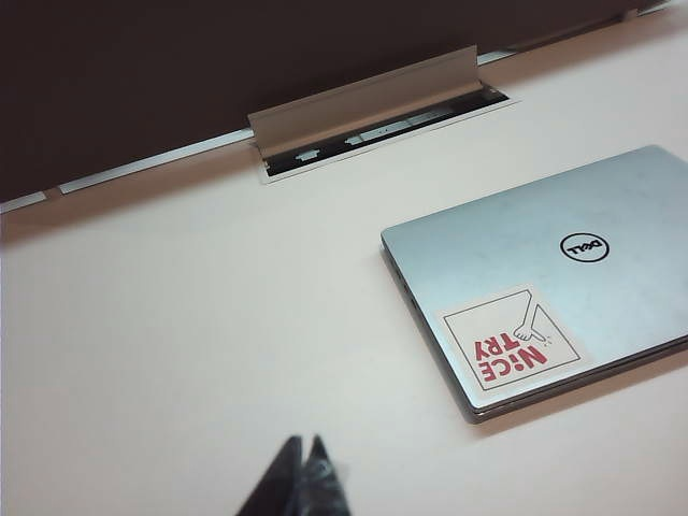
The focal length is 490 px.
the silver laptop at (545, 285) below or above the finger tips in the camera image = above
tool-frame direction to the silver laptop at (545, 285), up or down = down
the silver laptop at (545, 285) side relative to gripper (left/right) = right
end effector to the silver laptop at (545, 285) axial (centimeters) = 29
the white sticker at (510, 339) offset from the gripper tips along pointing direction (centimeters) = 24
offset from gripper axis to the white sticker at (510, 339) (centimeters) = right 13 and down 16
